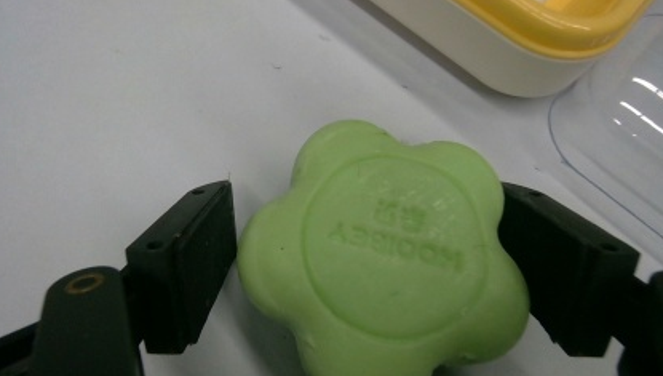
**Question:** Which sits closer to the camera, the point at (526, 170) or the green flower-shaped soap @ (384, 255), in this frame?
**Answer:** The green flower-shaped soap @ (384, 255) is nearer.

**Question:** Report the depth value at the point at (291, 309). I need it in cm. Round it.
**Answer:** 7 cm.

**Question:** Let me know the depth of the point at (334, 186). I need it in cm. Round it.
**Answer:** It's 7 cm away.

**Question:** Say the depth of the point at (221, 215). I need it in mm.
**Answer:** Maybe 81 mm.

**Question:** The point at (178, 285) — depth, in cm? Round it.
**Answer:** Roughly 6 cm.

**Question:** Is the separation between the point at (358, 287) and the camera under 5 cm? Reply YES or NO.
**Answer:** NO

